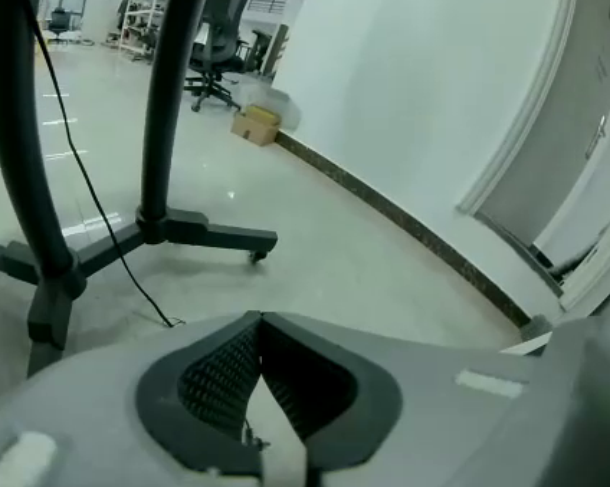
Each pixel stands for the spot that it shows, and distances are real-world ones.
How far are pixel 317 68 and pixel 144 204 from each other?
1.311m

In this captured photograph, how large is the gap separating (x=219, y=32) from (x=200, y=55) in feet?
0.707

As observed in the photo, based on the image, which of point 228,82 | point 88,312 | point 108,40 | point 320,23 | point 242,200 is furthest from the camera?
point 108,40

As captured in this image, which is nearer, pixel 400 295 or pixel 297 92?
pixel 400 295

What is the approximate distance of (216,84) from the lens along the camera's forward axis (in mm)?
1447

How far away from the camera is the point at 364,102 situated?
41.83 inches

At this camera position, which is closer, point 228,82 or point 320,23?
point 320,23

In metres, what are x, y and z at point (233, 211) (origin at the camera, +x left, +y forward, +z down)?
(0.233, 0.682, -0.102)

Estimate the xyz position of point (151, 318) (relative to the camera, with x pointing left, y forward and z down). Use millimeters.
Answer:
(274, 335, 150)

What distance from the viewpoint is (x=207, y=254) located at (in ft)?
1.660

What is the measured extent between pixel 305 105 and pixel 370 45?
1.725 ft

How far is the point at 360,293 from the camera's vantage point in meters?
0.685

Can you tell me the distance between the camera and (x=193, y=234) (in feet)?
1.305

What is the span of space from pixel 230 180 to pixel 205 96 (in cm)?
112.0

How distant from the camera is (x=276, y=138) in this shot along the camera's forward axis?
1.402 m

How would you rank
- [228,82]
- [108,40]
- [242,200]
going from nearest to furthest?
1. [242,200]
2. [228,82]
3. [108,40]

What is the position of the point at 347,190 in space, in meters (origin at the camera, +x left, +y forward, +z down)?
(-0.266, 1.318, -0.320)

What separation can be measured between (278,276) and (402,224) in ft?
3.086

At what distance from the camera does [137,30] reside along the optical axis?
1.933m

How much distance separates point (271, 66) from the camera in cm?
377.9

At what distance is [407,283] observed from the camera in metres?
0.858

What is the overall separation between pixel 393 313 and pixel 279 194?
622mm

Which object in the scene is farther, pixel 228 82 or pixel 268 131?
pixel 228 82
